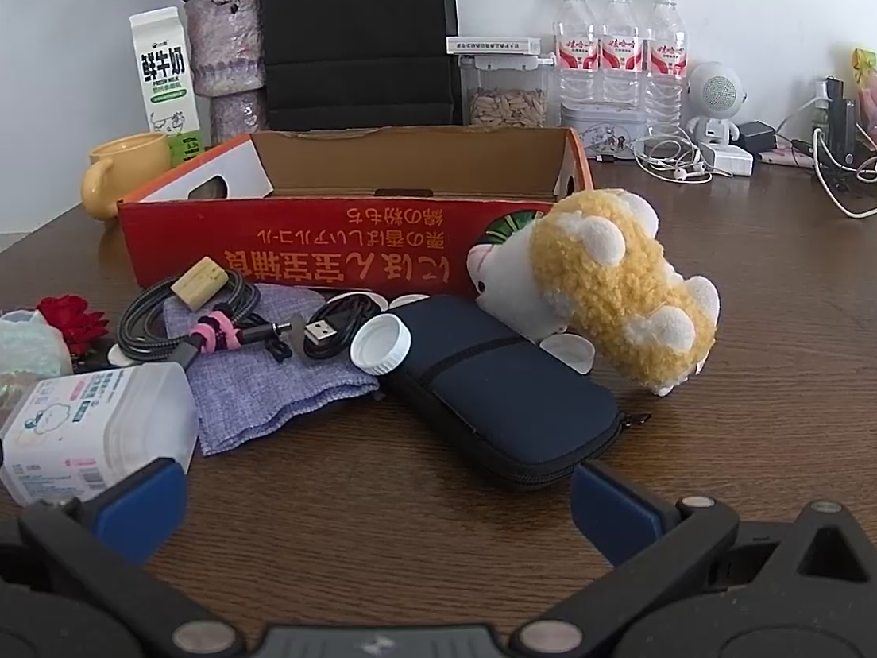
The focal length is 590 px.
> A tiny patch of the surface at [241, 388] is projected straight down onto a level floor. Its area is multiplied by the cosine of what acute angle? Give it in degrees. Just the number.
4
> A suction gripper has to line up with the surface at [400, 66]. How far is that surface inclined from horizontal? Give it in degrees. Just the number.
86
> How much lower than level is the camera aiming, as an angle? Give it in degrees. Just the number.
31
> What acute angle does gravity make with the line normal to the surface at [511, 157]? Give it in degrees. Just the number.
88
